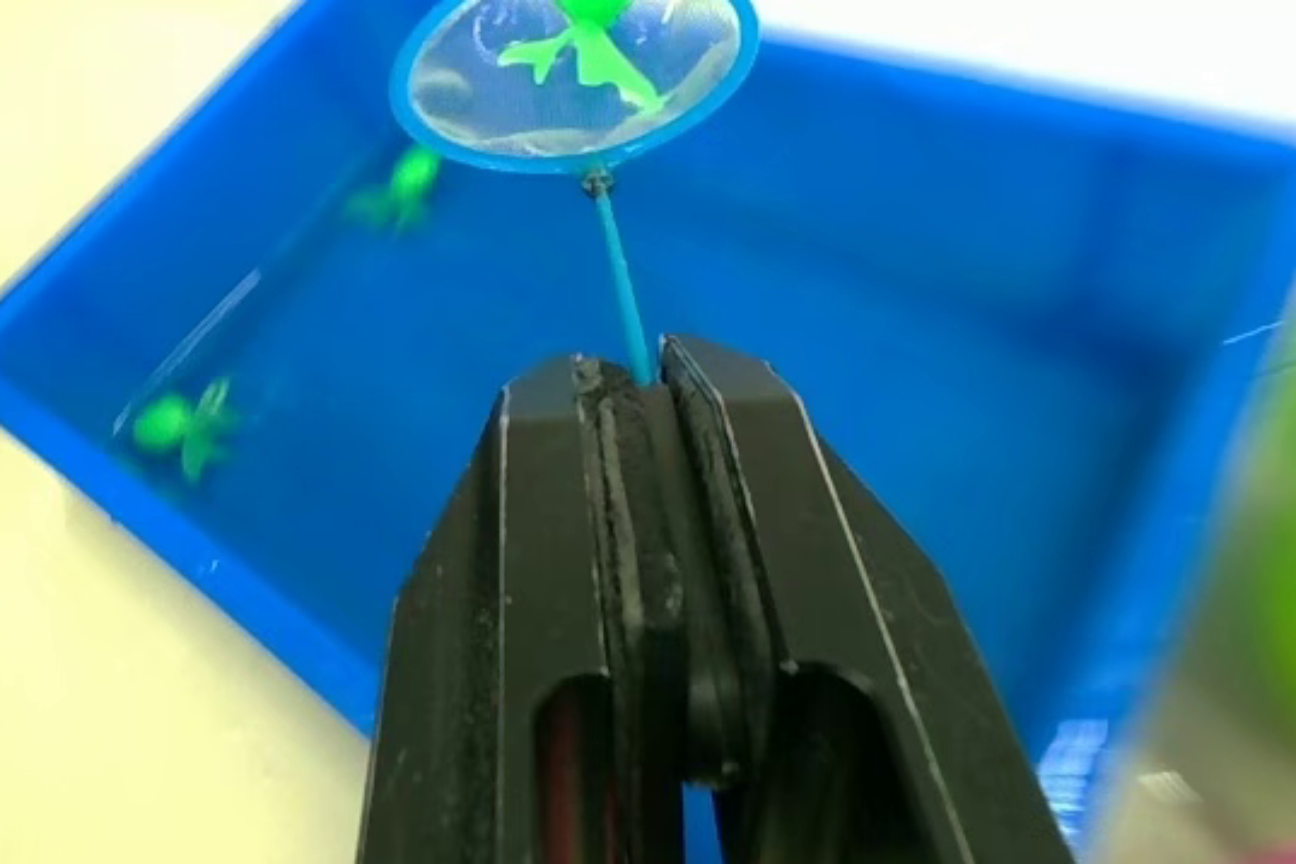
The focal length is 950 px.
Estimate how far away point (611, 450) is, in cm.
7.2
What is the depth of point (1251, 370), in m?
0.169
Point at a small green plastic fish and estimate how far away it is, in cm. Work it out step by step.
Position in the image: (167, 428)
Endpoints: (144, 449), (234, 422)
Size in the image = √((234 − 144)² + (449 − 422)²) = 94 px
Physical size ≈ 3.0 cm
Distance from the camera = focal length × physical size ÷ size in the image = 950 × 3.0 ÷ 94 = 30.3 cm
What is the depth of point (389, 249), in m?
0.329
